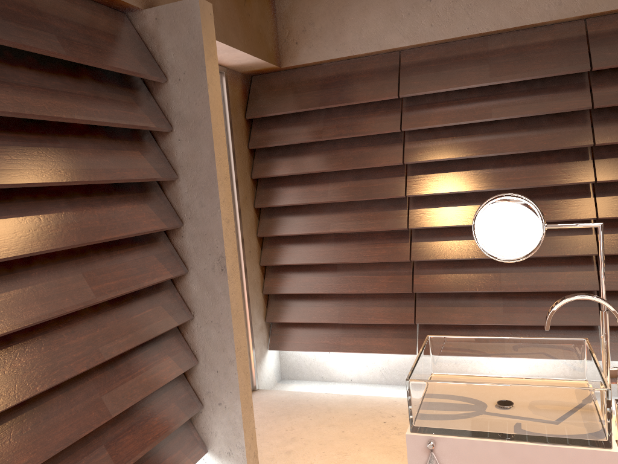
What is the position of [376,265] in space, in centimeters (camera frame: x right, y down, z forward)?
(42, 21, 330)

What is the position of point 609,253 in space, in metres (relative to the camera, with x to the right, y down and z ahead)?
(1.55, 0.11, 2.77)

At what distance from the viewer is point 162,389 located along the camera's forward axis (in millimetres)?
2082

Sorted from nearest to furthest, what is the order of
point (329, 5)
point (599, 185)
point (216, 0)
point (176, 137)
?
1. point (176, 137)
2. point (216, 0)
3. point (599, 185)
4. point (329, 5)

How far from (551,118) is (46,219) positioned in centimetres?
251

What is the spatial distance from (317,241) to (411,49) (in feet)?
4.23

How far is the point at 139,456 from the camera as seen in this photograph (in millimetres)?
1829

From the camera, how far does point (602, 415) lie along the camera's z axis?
107 cm

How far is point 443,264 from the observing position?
3.15 metres

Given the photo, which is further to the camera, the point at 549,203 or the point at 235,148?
the point at 235,148

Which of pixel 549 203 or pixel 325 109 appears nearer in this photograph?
pixel 549 203

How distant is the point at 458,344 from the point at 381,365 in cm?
205

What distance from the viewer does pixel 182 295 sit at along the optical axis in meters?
2.19

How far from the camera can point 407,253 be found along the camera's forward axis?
3.16 m

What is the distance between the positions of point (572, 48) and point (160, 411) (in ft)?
8.65

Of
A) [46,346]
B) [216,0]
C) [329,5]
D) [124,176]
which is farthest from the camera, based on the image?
[329,5]

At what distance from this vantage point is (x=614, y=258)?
2841mm

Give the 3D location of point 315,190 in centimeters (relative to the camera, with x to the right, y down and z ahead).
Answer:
(4, -26, 334)

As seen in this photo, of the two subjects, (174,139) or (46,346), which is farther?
(174,139)

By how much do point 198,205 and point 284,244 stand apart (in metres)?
1.40

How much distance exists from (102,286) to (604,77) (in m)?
2.61

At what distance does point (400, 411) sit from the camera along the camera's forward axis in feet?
9.49

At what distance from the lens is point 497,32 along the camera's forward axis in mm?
2951
